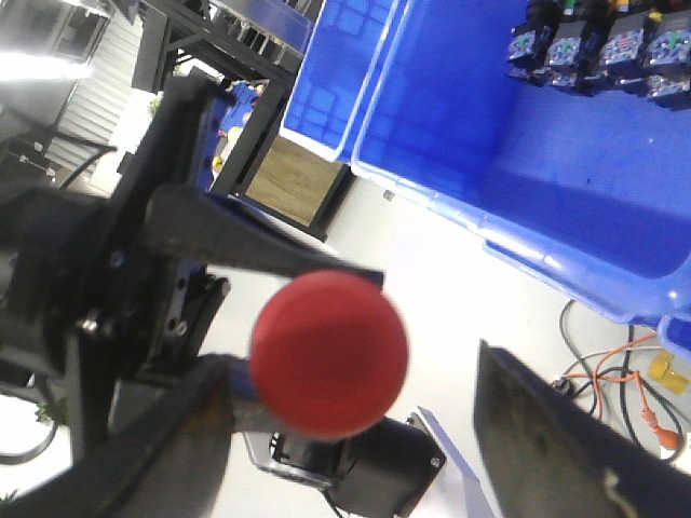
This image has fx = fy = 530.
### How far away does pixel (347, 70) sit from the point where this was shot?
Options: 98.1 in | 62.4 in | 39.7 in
39.7 in

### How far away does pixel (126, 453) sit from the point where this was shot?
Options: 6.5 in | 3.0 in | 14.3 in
3.0 in

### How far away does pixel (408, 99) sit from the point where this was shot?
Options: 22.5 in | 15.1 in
22.5 in

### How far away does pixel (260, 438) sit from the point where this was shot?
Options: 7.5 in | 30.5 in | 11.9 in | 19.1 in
19.1 in

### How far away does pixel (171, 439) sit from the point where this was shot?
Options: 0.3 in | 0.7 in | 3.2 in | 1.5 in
3.2 in

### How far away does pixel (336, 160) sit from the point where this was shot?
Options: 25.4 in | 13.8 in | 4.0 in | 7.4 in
25.4 in

